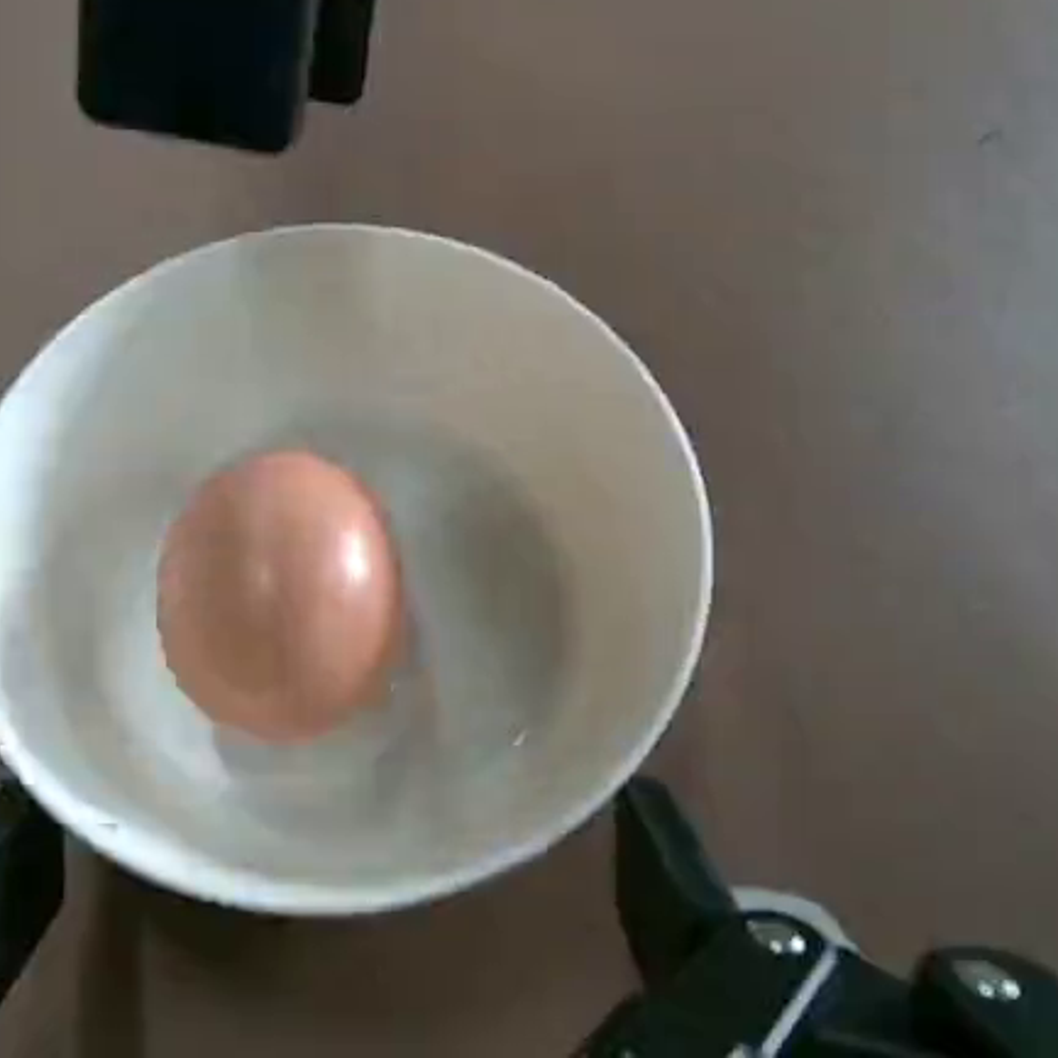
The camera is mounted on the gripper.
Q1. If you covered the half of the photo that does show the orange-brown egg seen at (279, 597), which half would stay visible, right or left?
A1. Right.

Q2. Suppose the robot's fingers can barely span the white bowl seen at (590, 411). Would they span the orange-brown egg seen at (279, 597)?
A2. Yes.

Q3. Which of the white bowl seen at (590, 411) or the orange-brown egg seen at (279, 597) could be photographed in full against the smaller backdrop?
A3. The orange-brown egg.

